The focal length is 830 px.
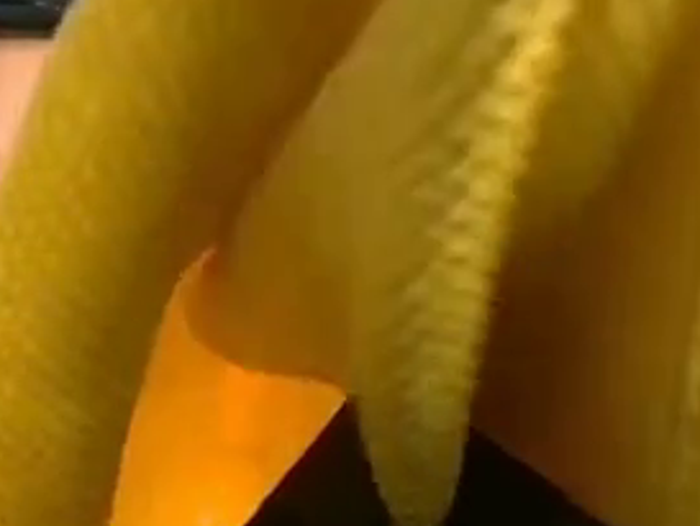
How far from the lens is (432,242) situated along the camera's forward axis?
3.06 inches

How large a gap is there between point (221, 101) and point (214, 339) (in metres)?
0.034

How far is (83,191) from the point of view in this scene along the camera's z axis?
0.284 feet

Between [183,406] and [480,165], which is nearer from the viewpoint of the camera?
[480,165]

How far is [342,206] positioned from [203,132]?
0.68 inches

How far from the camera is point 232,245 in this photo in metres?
0.100

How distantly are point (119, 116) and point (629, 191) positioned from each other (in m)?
0.052

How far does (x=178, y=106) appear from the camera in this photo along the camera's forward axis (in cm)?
8.7

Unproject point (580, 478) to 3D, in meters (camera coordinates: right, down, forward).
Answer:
(0.024, 0.023, 0.089)

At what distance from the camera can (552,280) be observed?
0.291ft

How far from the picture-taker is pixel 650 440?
82mm

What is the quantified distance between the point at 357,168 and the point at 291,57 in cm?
1.5

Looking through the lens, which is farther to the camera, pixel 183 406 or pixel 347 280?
pixel 183 406

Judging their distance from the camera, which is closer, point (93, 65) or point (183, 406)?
point (93, 65)

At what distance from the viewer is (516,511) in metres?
0.073

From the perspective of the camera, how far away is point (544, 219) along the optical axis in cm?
8.5

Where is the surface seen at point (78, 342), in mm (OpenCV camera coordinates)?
(-30, 9, 89)

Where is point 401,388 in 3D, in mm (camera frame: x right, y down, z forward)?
(5, 12, 80)

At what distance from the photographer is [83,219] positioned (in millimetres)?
87

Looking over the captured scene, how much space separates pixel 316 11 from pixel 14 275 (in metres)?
0.042
